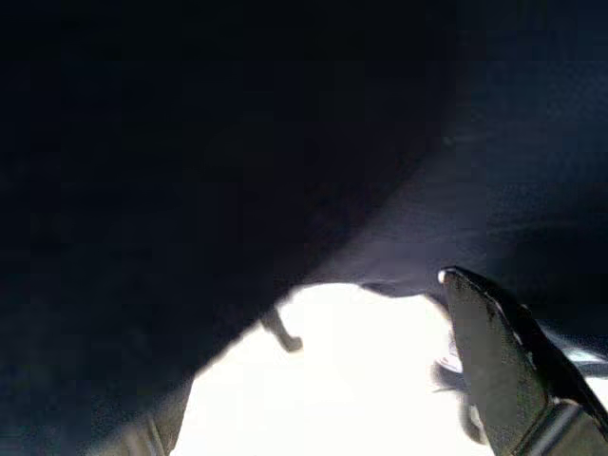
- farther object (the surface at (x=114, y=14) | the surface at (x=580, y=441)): surface at (x=114, y=14)
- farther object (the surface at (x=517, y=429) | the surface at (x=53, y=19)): surface at (x=53, y=19)
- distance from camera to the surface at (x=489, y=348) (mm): 84
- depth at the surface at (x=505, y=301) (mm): 81
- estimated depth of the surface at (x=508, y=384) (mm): 78
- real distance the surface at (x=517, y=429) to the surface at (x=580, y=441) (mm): 10
